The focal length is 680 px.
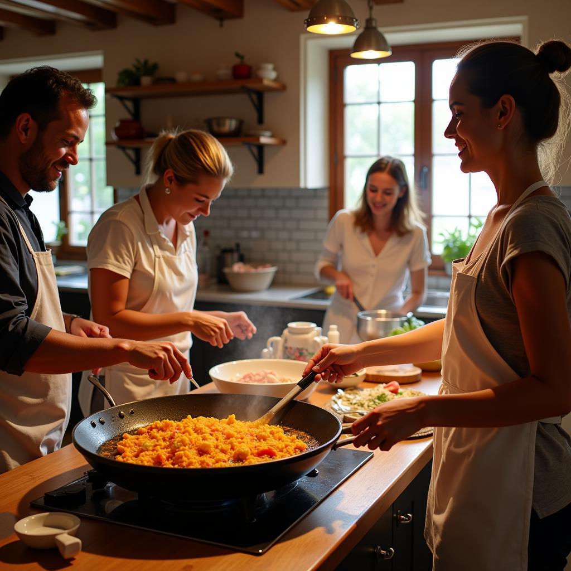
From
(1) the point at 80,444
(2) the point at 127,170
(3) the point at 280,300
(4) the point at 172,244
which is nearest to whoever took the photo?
(1) the point at 80,444

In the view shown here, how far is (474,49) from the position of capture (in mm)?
1494

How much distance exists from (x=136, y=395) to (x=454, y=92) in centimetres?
169

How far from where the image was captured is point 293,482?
1.58 metres

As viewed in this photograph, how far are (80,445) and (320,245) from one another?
12.6ft

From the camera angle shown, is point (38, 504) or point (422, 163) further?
point (422, 163)

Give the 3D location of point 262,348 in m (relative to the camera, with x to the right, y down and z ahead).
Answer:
(-0.16, 0.43, 4.65)

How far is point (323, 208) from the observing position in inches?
201

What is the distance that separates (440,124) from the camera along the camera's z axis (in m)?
4.76

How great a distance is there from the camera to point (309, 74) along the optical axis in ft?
15.4

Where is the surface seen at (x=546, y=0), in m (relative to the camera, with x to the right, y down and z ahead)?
(1.53, -1.68, 3.99)

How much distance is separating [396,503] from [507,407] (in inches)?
26.4

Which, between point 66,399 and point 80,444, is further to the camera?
point 66,399

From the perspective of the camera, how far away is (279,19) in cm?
462

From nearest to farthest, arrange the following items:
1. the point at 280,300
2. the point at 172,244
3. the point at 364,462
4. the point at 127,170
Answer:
the point at 364,462, the point at 172,244, the point at 280,300, the point at 127,170

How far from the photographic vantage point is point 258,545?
4.24ft

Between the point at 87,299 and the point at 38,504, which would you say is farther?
the point at 87,299

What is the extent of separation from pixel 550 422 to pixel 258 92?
3710 mm

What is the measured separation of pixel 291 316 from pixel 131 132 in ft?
6.11

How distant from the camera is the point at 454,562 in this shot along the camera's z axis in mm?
1560

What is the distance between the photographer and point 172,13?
4.90 meters

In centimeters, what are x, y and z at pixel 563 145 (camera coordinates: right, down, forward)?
(69, -35, 169)

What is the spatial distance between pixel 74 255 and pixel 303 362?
4.20 meters
